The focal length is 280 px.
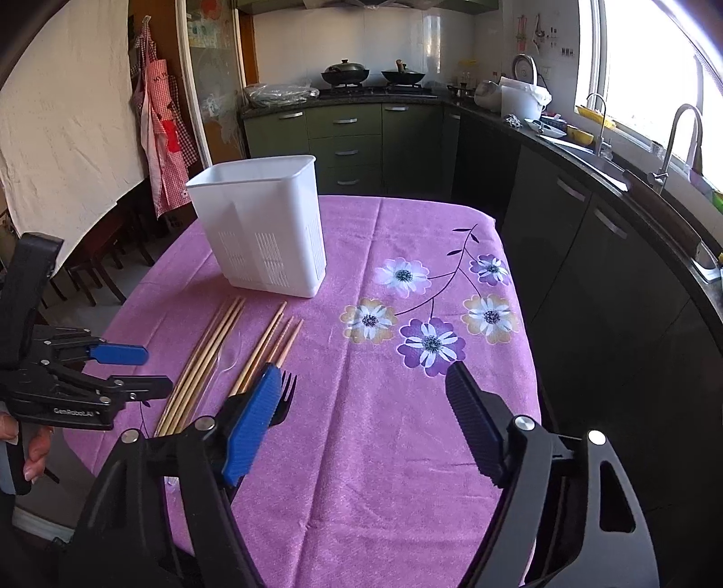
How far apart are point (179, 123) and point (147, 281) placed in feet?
3.34

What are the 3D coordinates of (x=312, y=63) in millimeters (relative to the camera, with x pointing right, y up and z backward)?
(-349, 1753, -1508)

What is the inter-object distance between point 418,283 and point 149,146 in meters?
1.31

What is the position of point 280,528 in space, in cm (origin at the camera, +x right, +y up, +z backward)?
(-6.3, -18.5, -16.0)

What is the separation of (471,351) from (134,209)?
8.021 ft

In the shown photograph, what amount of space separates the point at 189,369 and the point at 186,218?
135.4cm

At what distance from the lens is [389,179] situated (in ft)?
5.92

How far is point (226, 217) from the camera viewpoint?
262 mm

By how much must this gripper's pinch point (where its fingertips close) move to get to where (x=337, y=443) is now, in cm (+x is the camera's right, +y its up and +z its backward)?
(-1.9, -8.8, -8.5)

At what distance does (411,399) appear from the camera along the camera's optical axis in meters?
0.24

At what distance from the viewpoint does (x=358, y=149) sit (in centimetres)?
162.5

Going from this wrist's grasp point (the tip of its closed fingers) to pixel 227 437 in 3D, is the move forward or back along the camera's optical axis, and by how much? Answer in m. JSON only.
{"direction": "back", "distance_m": 0.063}

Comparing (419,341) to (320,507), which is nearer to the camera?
(320,507)

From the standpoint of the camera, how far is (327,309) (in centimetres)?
32.2

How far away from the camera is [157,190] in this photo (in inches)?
38.38

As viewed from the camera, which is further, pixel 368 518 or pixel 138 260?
pixel 138 260

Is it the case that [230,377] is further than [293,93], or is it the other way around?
[293,93]

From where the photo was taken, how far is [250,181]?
0.22 metres

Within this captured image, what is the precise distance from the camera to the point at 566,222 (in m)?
0.65

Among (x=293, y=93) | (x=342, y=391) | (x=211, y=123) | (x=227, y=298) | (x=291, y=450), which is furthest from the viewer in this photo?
(x=293, y=93)

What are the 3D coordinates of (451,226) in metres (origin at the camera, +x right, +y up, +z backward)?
(0.154, 0.119, -0.435)

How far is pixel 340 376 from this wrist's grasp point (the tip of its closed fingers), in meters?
0.14

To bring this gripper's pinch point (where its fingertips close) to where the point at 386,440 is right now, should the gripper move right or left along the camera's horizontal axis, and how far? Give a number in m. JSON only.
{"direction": "right", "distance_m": 0.022}

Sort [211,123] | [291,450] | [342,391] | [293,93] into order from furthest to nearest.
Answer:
1. [293,93]
2. [211,123]
3. [342,391]
4. [291,450]

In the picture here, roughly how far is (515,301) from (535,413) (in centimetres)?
15.0

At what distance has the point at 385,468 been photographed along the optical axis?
199 mm

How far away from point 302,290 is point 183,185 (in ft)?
3.80
